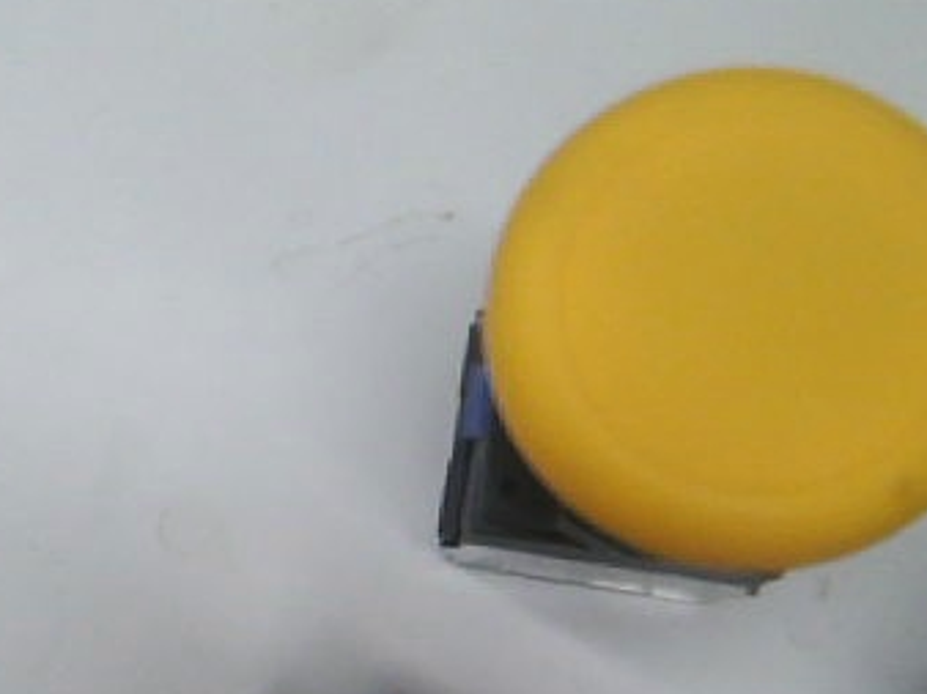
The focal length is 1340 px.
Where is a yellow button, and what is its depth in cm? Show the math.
Position in the image: (752, 305)
Edge pixels: (711, 562), (793, 72)
Apparent size = sqrt((793 - 711)^2 + (562 - 72)^2) = 497 px
True size: about 3.8 cm
Depth = focal length * true size / apparent size = 1340 * 3.8 / 497 = 10.2 cm
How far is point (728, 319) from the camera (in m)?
0.100
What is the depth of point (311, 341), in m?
0.180
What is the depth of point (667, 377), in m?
0.100
